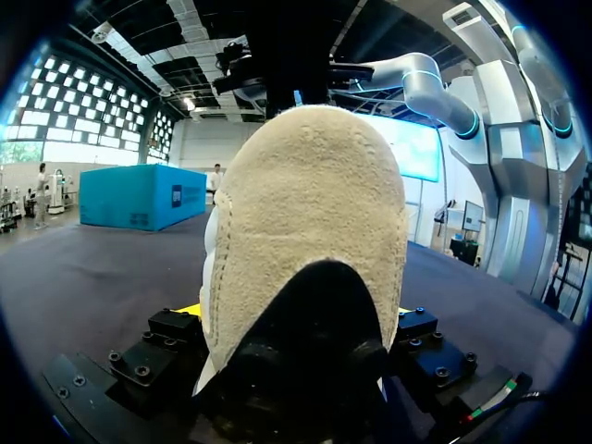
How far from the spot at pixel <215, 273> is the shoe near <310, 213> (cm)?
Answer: 3.3
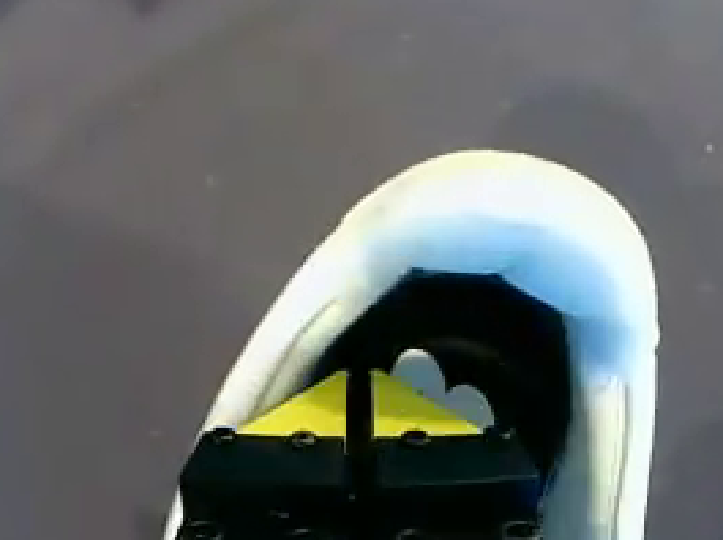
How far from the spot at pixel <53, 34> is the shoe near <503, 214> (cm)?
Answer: 23.7
